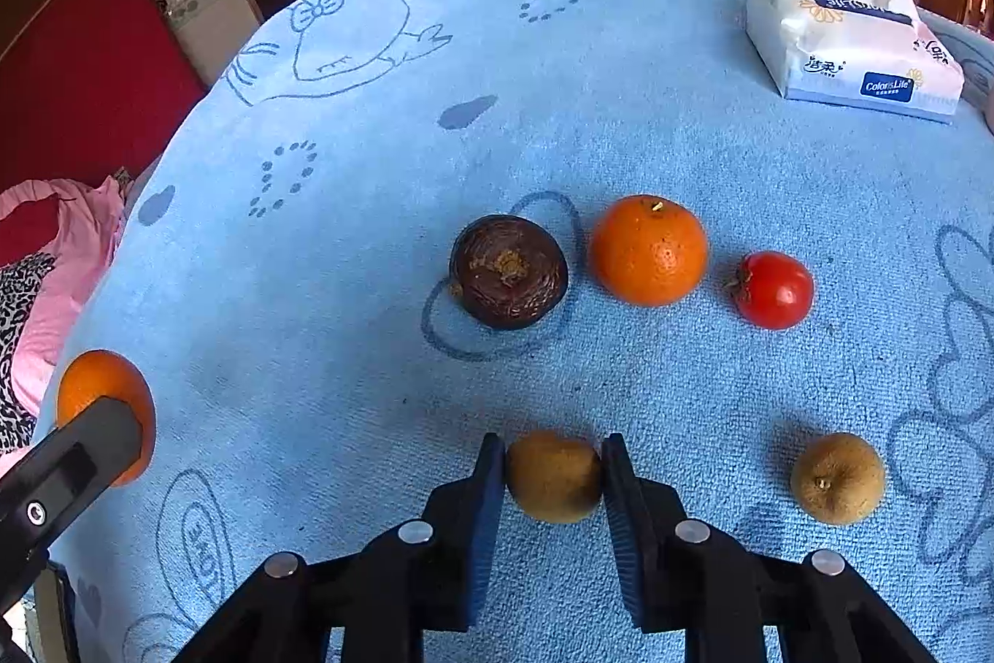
**Question:** Find which of the tissue pack at pixel (853, 47) and the red tomato at pixel (773, 289) lies farther from the camera.
**Answer:** The tissue pack is more distant.

**Question:** Find which of the smaller orange at pixel (648, 250) and the small brown kiwi at pixel (555, 477) lies farther from the camera.
**Answer:** The smaller orange is more distant.

**Question:** Find which of the blue towel at pixel (335, 331) and the dark wrinkled passion fruit at pixel (509, 271) lies farther from the camera.
**Answer:** The blue towel is more distant.

**Question:** How broad is the dark wrinkled passion fruit at pixel (509, 271)? A rough figure will do.
**Answer:** Somewhere near 4 cm.

**Question:** Quick check: how far is the dark wrinkled passion fruit at pixel (509, 271) from the red tomato at pixel (773, 289)? A rough figure will do.
**Answer:** It comes to 9 cm.

**Question:** Determine the distance from the tissue pack at pixel (853, 47) to the small brown kiwi at pixel (555, 477). A rough figure will do.
**Answer:** ~25 cm

